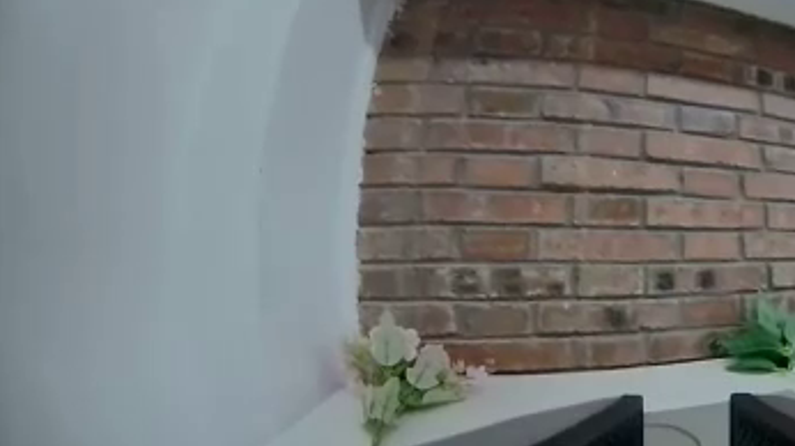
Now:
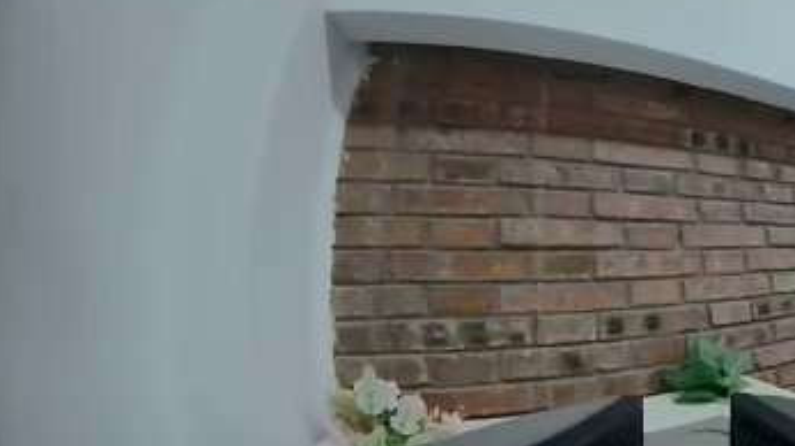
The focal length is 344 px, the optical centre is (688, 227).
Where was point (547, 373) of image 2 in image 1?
[588, 329]
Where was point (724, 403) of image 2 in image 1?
[784, 375]
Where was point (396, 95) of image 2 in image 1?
[432, 26]
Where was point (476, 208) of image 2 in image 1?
[515, 143]
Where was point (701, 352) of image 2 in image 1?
[760, 316]
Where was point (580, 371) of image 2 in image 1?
[623, 328]
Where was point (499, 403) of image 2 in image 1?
[533, 358]
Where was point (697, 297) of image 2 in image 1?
[757, 254]
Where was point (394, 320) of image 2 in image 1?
[422, 264]
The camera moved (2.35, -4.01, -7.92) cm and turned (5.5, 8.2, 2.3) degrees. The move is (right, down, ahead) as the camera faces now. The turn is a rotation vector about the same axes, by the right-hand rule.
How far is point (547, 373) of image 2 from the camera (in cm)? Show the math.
Same point in image 1: (588, 329)
Lens distortion: too large to triangulate
Estimated depth ≈ 57.2 cm
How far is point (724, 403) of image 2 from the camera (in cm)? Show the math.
Same point in image 1: (784, 375)
Lens distortion: too large to triangulate
Estimated depth ≈ 58.9 cm
